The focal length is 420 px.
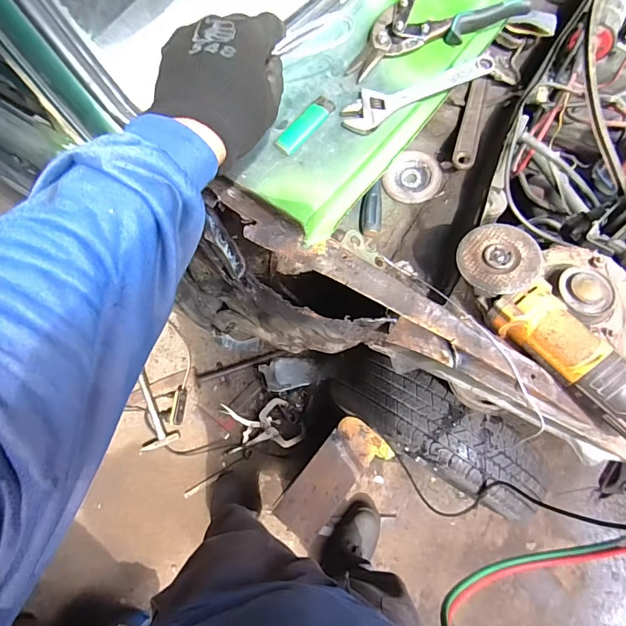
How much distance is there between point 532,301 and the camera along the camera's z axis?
447 mm

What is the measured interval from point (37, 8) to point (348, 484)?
1.085m

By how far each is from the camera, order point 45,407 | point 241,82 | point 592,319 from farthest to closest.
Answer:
point 592,319, point 241,82, point 45,407

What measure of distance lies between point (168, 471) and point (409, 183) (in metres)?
1.165

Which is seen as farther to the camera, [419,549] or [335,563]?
[419,549]

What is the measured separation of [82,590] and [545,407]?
1394 mm

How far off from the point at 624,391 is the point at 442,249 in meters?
0.256

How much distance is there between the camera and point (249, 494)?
1325 mm

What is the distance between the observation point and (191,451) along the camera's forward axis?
1.357 m

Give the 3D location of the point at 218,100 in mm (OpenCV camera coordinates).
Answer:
(-69, -156, 310)

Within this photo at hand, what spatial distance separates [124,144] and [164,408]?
1.261 m

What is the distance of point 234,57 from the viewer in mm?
313

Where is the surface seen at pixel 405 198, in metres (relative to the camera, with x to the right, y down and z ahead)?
(0.135, -0.168, 0.616)

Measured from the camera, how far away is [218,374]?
1435 millimetres

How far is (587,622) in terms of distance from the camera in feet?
4.214

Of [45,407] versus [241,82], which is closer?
[45,407]

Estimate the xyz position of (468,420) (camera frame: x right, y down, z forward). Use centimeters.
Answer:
(29.9, 20.6, 80.9)

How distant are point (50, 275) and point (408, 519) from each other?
1372 mm

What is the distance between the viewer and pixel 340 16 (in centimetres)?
49.1

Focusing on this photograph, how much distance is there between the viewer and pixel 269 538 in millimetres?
723

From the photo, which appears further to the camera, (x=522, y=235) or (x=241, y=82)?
(x=522, y=235)

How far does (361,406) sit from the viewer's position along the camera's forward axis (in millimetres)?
908

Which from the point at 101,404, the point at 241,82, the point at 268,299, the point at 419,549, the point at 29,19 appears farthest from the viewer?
the point at 419,549
